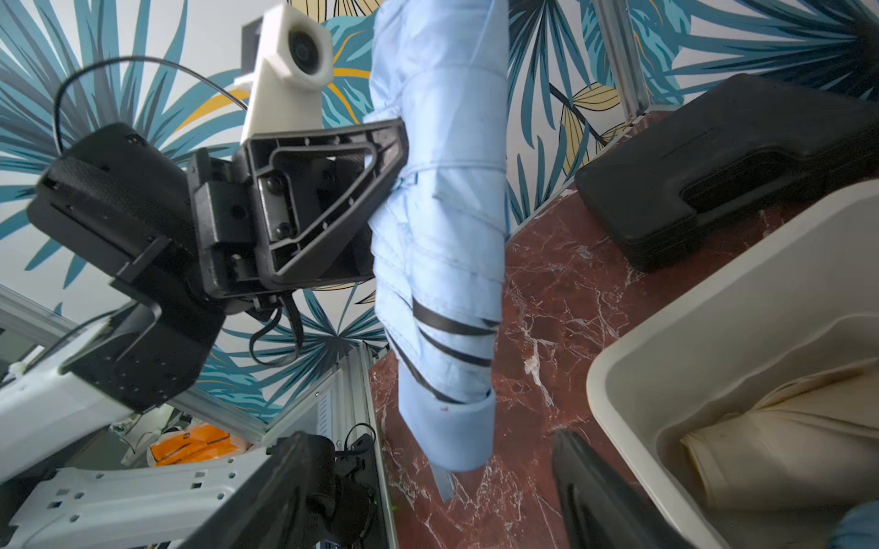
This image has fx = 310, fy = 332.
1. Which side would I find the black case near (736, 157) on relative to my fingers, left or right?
right
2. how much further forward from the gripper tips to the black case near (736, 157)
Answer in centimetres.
29
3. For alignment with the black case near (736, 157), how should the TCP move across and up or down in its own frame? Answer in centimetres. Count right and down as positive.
33, -4
